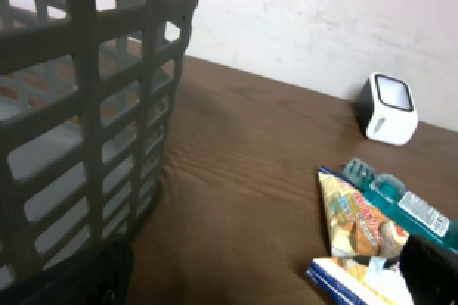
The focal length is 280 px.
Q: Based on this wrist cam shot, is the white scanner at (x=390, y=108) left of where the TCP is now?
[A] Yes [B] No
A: [B] No
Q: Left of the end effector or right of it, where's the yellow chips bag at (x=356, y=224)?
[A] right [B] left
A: [A] right
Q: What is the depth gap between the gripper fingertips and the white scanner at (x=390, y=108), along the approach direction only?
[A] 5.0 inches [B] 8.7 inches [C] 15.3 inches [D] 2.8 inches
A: [C] 15.3 inches
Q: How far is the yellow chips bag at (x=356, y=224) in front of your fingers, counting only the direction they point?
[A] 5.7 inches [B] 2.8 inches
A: [A] 5.7 inches
